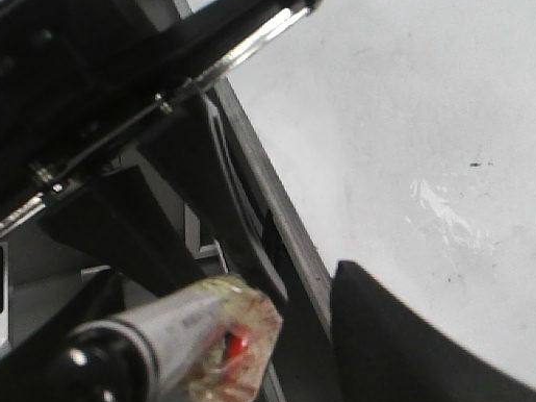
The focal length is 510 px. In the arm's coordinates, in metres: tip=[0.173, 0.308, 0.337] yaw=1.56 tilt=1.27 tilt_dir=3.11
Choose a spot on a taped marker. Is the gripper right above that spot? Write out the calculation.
Taped marker: pixel (184, 325)
Spot straight below the gripper: (233, 301)
Offset right in the image ≈ -0.010 m
Offset up in the image ≈ -0.021 m
Image right, in the arm's axes = (cos(yaw), sin(yaw)) = (cos(1.56), sin(1.56)) = (0.011, 1.000)
Image up, in the arm's axes = (-sin(yaw), cos(yaw)) = (-1.000, 0.011)
Move = offset right × image right + offset up × image up = -0.010 × (0.011, 1.000) + (-0.021) × (-1.000, 0.011) = (0.021, -0.010) m
Target = tip + move = (0.173, 0.308) + (0.021, -0.010) = (0.194, 0.298) m
Length of the move = √(0.021² + (-0.010)²) = 0.023 m
Lined up (within 0.02 m)? 0.023 ≥ 0.02, so no
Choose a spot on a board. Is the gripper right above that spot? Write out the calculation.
Board: pixel (434, 81)
Spot straight below the gripper: (233, 301)
Offset right in the image ≈ 0.157 m
Offset up in the image ≈ 0.257 m
Image right, in the arm's axes = (cos(yaw), sin(yaw)) = (cos(1.56), sin(1.56)) = (0.011, 1.000)
Image up, in the arm's axes = (-sin(yaw), cos(yaw)) = (-1.000, 0.011)
Move = offset right × image right + offset up × image up = 0.157 × (0.011, 1.000) + 0.257 × (-1.000, 0.011) = (-0.255, 0.160) m
Target = tip + move = (0.173, 0.308) + (-0.255, 0.160) = (-0.082, 0.468) m
Length of the move = √((-0.255)² + 0.160²) = 0.301 m
Lined up (within 0.02 m)? 0.301 ≥ 0.02, so no
